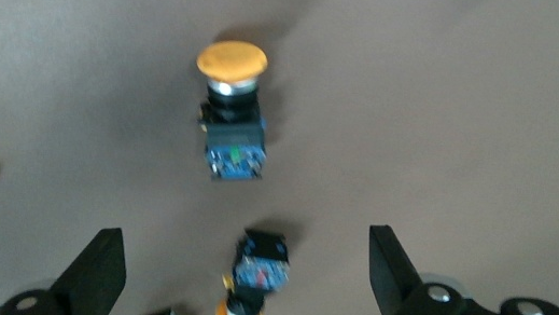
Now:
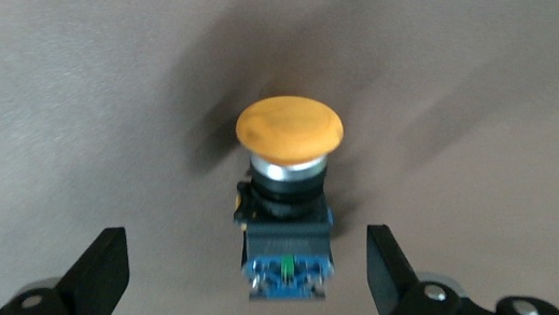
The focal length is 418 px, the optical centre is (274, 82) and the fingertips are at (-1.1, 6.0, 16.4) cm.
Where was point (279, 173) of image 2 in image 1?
[227, 90]
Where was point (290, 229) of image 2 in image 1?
[235, 128]
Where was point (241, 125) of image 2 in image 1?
[200, 60]
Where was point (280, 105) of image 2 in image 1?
[224, 46]
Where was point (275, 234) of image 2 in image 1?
[225, 132]
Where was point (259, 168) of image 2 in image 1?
[213, 88]
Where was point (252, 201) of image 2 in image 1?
[210, 111]
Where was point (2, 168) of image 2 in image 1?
[35, 97]
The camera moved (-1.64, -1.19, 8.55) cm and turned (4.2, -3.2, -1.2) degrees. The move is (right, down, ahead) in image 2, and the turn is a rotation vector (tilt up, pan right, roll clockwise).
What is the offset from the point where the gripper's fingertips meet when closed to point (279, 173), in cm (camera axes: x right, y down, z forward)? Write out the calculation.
In image 1: (227, 90)
Lens distortion: small
With the camera's turn undone = (227, 90) rotated by (-4.2, 3.2, 1.2) degrees = (250, 120)
Parallax in y = 120 - 173 = -53 px
Pixels from centre = 120 - 82 = 38 px
Depth = (focal length · move down - pixels from centre · move ahead) / parallax = (418 · (-1.19) - 38 · 8.55) / (-53) = (-497.42 - 324.9) / (-53) = -822.32 / (-53) = 15.5 cm
Right of the camera = (x - centre x) · depth / focal length = (279 - 274) · 15.5 / 418 = 0.2 cm
Down from the camera = (y - centre y) · depth / focal length = (173 - 82) · 15.5 / 418 = 3.4 cm
From the fingertips = (right, down, depth) - fingertips = (0.2, 3.4, 15.5) - (-1.1, 6.0, 16.4) = (1.3, -2.6, -0.9) cm
Between the fingers? no
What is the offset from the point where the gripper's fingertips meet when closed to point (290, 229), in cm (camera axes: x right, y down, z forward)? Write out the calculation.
In image 1: (235, 128)
Lens distortion: small
With the camera's turn undone = (235, 128) rotated by (-4.2, 3.2, 1.2) degrees = (257, 159)
Parallax in y = 159 - 229 = -70 px
Pixels from centre = 159 - 82 = 77 px
Depth = (focal length · move down - pixels from centre · move ahead) / parallax = (418 · (-1.19) - 77 · 8.55) / (-70) = (-497.42 - 658.35) / (-70) = -1155.77 / (-70) = 16.5 cm
Right of the camera = (x - centre x) · depth / focal length = (290 - 274) · 16.5 / 418 = 0.6 cm
Down from the camera = (y - centre y) · depth / focal length = (229 - 82) · 16.5 / 418 = 5.8 cm
From the fingertips = (right, down, depth) - fingertips = (0.6, 5.8, 16.5) - (-1.1, 6.0, 16.4) = (1.7, -0.2, 0.1) cm
Between the fingers? yes
